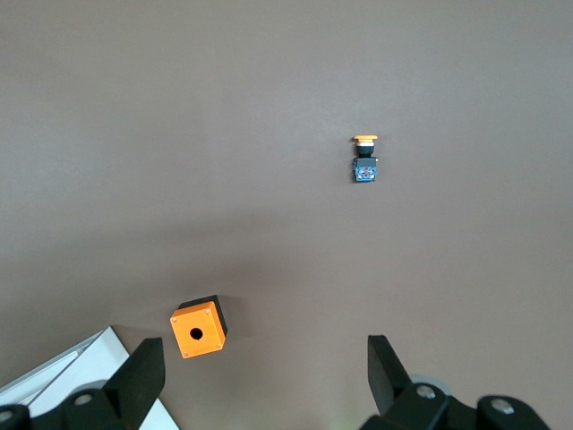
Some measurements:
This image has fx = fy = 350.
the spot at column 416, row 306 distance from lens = 0.650 m
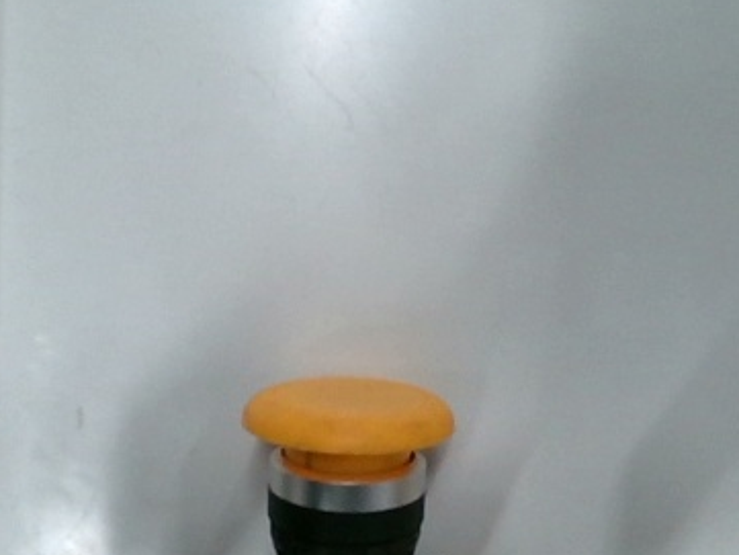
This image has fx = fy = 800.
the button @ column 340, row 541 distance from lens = 0.136 m
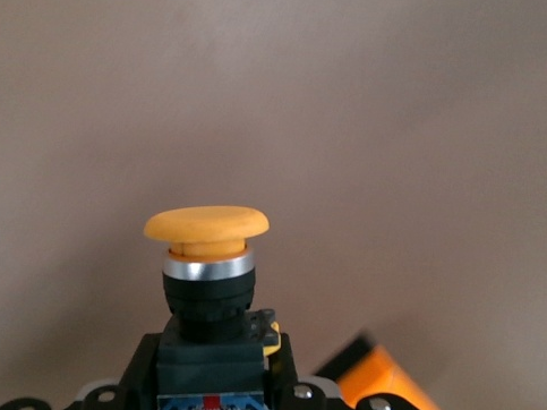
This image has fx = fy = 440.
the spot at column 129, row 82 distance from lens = 0.320 m
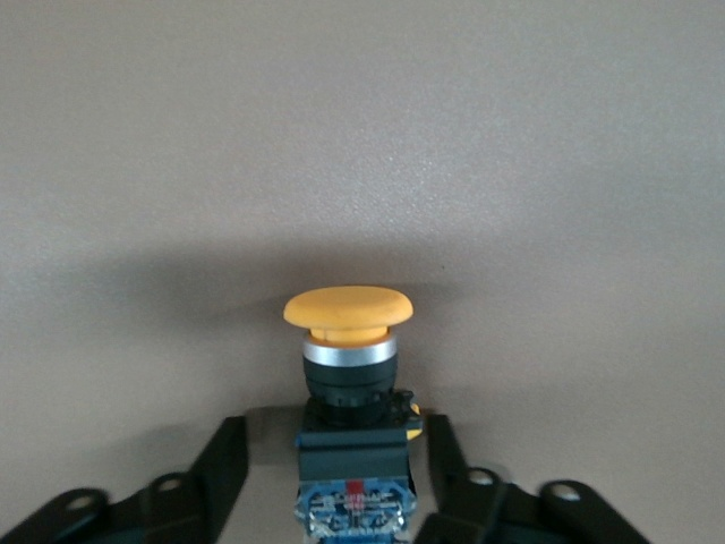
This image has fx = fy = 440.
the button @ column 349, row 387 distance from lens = 0.133 m
